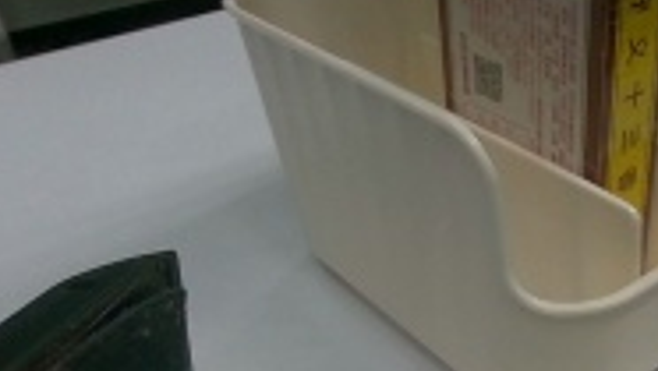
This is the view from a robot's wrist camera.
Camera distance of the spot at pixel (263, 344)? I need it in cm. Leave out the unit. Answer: 24.5
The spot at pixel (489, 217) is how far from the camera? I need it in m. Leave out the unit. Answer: 0.156
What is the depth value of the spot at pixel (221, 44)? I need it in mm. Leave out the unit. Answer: 472
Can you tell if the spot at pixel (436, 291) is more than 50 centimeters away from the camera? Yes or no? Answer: No
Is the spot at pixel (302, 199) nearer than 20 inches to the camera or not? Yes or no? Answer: Yes
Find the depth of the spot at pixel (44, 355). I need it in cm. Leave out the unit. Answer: 7.5
